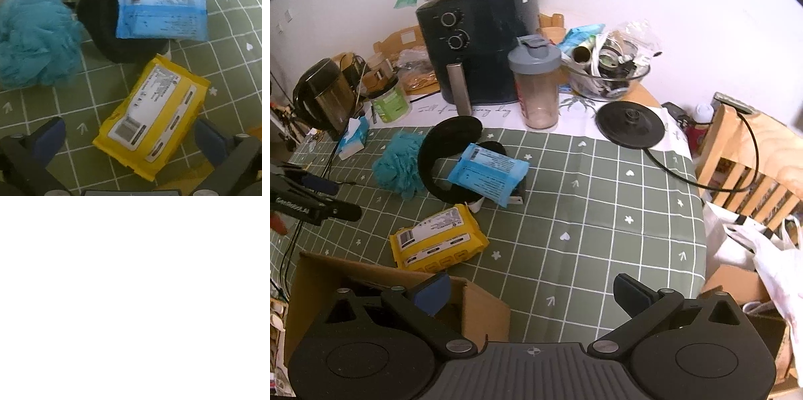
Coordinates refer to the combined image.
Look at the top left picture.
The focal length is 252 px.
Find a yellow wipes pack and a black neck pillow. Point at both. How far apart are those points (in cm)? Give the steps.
Yellow wipes pack: pixel (153, 116), depth ≈ 28.5 cm
Black neck pillow: pixel (101, 8), depth ≈ 27.9 cm
Offset in the image plane ≈ 13.7 cm
Depth offset = 28.5 − 27.9 = 0.6 cm
Total distance = √(offset in the image plane² + depth offset²) = √(13.7² + 0.6²) = 13.7 cm
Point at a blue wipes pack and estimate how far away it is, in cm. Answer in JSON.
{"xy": [162, 11], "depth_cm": 33.4}
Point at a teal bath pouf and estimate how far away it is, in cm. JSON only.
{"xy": [35, 42], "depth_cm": 25.6}
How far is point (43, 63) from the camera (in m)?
0.270
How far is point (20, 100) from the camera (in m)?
0.316
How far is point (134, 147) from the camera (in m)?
0.273
